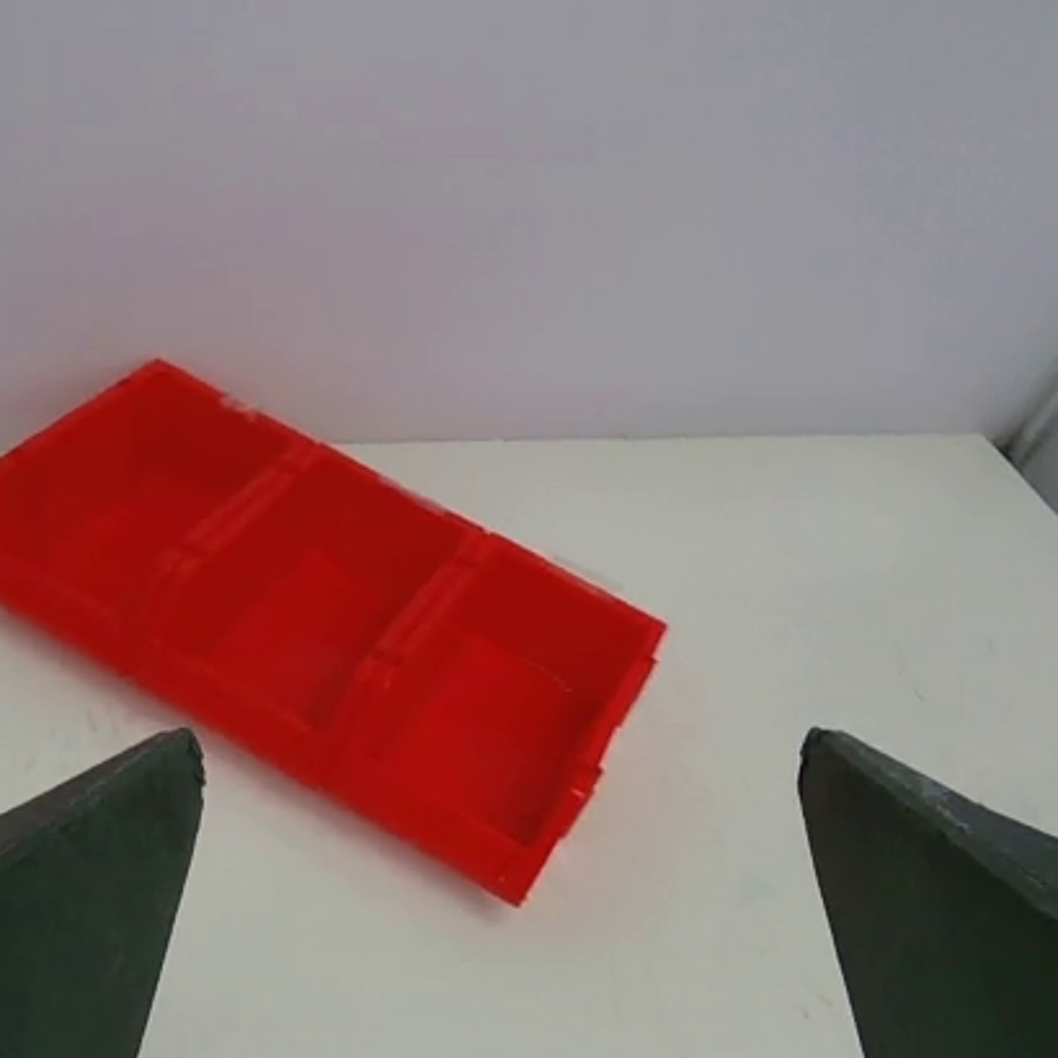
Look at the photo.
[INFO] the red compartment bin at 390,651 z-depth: 523 mm
